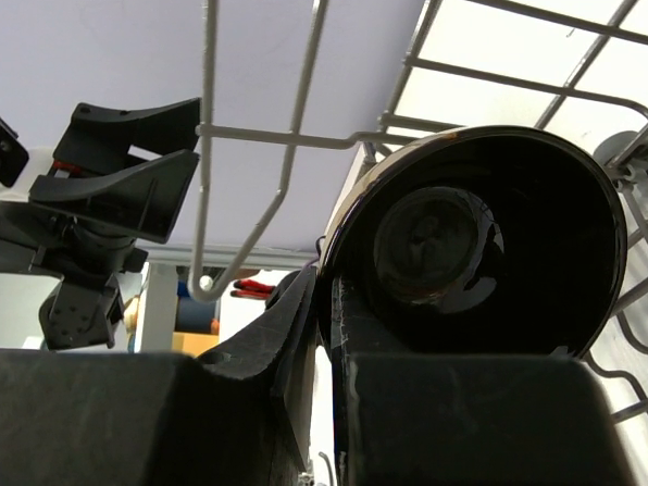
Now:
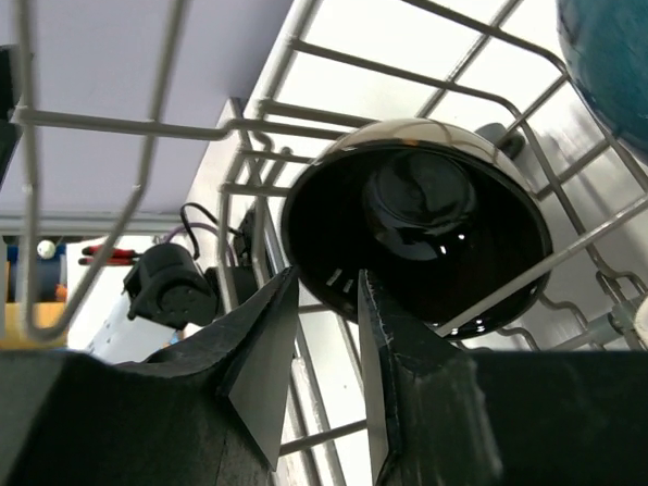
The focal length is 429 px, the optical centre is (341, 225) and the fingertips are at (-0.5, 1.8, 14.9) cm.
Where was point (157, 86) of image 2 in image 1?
[297, 101]
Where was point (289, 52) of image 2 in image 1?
[408, 69]
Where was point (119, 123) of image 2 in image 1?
[269, 134]
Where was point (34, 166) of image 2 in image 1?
[206, 172]
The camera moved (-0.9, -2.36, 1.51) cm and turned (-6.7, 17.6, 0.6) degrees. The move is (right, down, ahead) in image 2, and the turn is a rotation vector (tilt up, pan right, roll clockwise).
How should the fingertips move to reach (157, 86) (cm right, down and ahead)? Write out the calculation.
Same point in image 1: (297, 101)
Lens distortion: small
Without the rotation = (297, 101) rotated by (6.7, -17.6, -0.6) degrees = (147, 32)
Parallax in y = 32 - 86 = -54 px
Pixels from centre = 32 - 225 = -193 px
Depth = (focal length * move down - pixels from centre * move ahead) / parallax = (429 * (-2.36) - (-193) * 1.51) / (-54) = (-1012.44 - (-291.43)) / (-54) = -721.01 / (-54) = 13.4 cm
Right of the camera = (x - centre x) * depth / focal length = (157 - 341) * 13.4 / 429 = -5.7 cm
Down from the camera = (y - centre y) * depth / focal length = (86 - 225) * 13.4 / 429 = -4.3 cm
Offset = (right, down, depth) - fingertips = (-5.7, -4.3, 13.4) - (-0.5, 1.8, 14.9) = (-5.2, -6.1, -1.5) cm
Between the fingers? no
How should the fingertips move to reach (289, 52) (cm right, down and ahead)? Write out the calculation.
Same point in image 1: (408, 69)
Lens distortion: small
Without the rotation = (408, 69) rotated by (6.7, -17.6, -0.6) degrees = (273, 9)
Parallax in y = 9 - 52 = -43 px
Pixels from centre = 9 - 225 = -216 px
Depth = (focal length * move down - pixels from centre * move ahead) / parallax = (429 * (-2.36) - (-216) * 1.51) / (-43) = (-1012.44 - (-326.16)) / (-43) = -686.28 / (-43) = 16.0 cm
Right of the camera = (x - centre x) * depth / focal length = (289 - 341) * 16.0 / 429 = -1.9 cm
Down from the camera = (y - centre y) * depth / focal length = (52 - 225) * 16.0 / 429 = -6.5 cm
Offset = (right, down, depth) - fingertips = (-1.9, -6.5, 16.0) - (-0.5, 1.8, 14.9) = (-1.4, -8.3, 1.1) cm
Between the fingers? no
